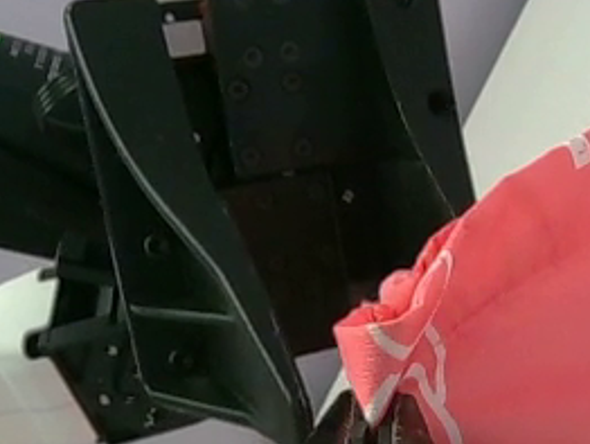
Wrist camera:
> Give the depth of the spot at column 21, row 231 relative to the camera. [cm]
32.6 cm.
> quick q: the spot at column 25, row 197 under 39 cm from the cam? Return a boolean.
True
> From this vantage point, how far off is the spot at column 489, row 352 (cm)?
17.1 cm.
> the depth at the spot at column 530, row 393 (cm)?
16.9 cm.
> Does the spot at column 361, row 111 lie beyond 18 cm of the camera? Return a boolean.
True
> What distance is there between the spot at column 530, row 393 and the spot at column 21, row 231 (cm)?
21.3 cm.
